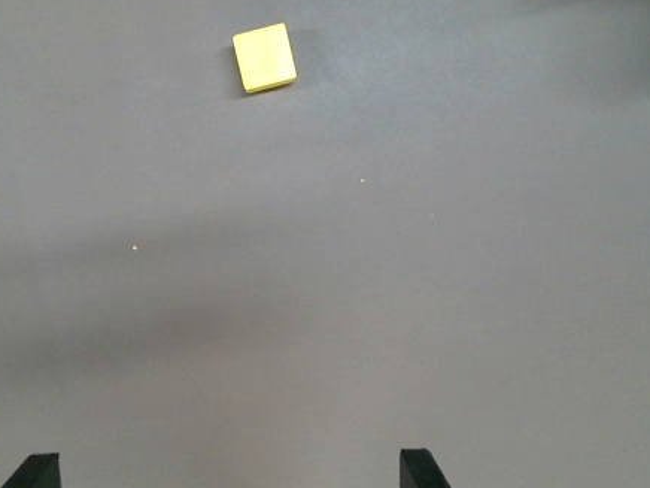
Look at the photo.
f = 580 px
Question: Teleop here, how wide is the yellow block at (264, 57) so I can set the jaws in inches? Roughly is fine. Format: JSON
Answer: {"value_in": 2}

